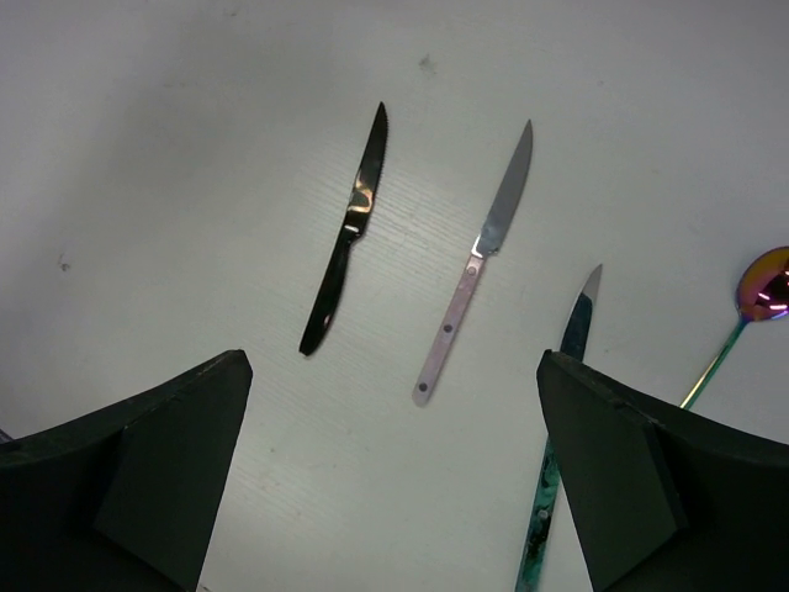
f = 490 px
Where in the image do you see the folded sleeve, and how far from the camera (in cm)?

This image doesn't seem to have a folded sleeve in it.

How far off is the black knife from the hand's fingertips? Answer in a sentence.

I estimate 24.2 cm.

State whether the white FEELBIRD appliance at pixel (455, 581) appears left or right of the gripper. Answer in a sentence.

I don't see a white FEELBIRD appliance.

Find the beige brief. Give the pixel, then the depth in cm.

I'd need a view that shows the beige brief, and this one doesn't.

